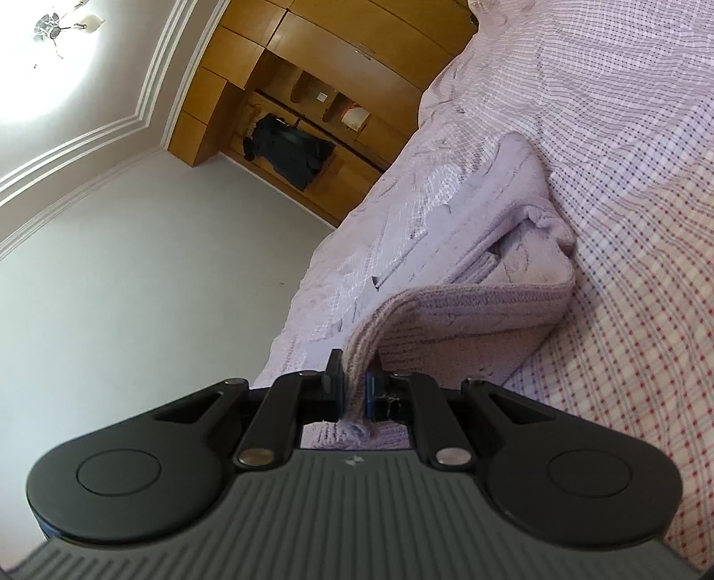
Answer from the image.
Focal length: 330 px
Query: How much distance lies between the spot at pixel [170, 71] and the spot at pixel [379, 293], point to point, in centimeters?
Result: 341.6 centimeters
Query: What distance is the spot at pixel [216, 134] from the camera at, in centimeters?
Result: 347.2 centimeters
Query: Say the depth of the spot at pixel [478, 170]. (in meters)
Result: 0.424 meters
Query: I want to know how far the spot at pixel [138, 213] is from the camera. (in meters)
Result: 2.592 meters
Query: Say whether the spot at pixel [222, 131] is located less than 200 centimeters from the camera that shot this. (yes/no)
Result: no
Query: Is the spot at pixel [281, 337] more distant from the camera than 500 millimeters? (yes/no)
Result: yes
